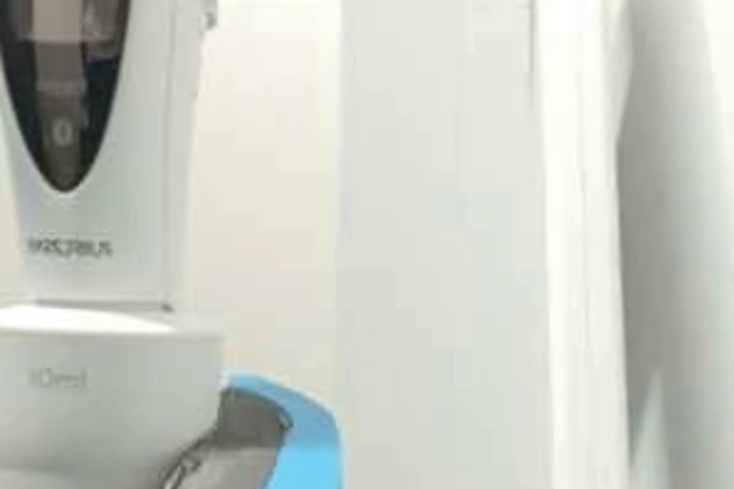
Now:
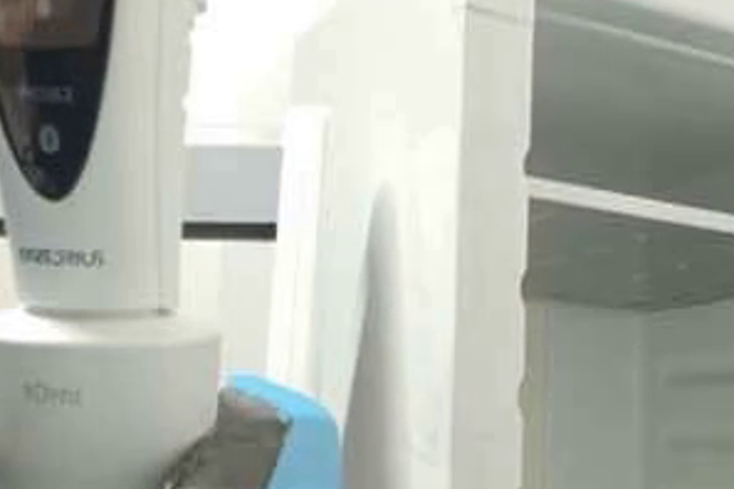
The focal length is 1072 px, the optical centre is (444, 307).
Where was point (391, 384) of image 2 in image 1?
[694, 194]
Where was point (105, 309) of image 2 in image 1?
moved
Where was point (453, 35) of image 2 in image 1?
out of view
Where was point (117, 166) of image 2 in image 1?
moved
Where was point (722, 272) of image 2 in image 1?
out of view
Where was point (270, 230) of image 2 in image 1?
out of view
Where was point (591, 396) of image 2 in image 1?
out of view
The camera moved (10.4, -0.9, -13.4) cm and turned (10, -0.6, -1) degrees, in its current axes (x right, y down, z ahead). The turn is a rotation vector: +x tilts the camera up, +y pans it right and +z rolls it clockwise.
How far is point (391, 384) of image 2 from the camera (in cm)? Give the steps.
Match in image 1: (694, 194)
Lens distortion: small
With the camera's turn undone = (694, 194) rotated by (-10, 0.6, 1) degrees = (705, 386)
Disparity in x = 705 - 391 = 314 px
Pixels from centre = 705 - 444 = 261 px
Depth = (focal length * move right - pixels from centre * move ahead) / disparity = (1072 * 10.4 - 261 * (-13.4)) / 314 = (11148.8 - (-3497.4)) / 314 = 14646.2 / 314 = 46.6 cm
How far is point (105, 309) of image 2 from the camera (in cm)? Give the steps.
Match in image 1: it moved, so can't triangulate
Depth: about 11.5 cm
